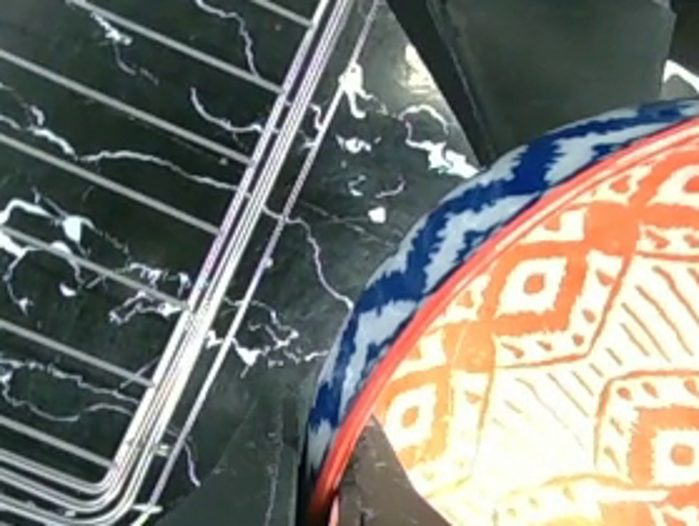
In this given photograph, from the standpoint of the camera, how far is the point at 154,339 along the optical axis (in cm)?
36.6

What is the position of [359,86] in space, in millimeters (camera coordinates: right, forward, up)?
(4, 402, 72)

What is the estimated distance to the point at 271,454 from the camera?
117mm

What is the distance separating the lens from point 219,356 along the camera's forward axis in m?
0.37

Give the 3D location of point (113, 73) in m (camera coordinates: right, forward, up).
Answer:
(-0.092, 0.385, 0.074)

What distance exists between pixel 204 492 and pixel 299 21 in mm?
325

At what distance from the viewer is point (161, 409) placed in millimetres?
361

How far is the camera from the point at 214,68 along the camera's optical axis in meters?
0.39

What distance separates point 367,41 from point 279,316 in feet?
0.40

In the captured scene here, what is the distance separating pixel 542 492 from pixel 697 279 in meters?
0.04

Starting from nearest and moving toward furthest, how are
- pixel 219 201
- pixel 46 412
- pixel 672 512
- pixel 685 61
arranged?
pixel 672 512 < pixel 46 412 < pixel 219 201 < pixel 685 61

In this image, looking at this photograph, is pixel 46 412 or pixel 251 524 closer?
pixel 251 524

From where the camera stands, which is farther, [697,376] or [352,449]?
[697,376]

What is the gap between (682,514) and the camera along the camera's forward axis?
0.545ft

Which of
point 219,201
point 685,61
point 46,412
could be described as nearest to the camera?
point 46,412

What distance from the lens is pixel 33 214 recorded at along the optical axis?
1.206 ft

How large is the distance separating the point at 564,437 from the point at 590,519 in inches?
0.58

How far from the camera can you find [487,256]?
0.11m

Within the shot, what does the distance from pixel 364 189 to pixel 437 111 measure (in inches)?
1.83

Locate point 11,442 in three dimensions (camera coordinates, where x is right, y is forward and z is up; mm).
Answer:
(-122, 349, -65)

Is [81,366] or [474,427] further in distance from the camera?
[81,366]

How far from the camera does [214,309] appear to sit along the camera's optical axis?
14.66 inches

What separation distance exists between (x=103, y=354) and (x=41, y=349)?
0.89 inches
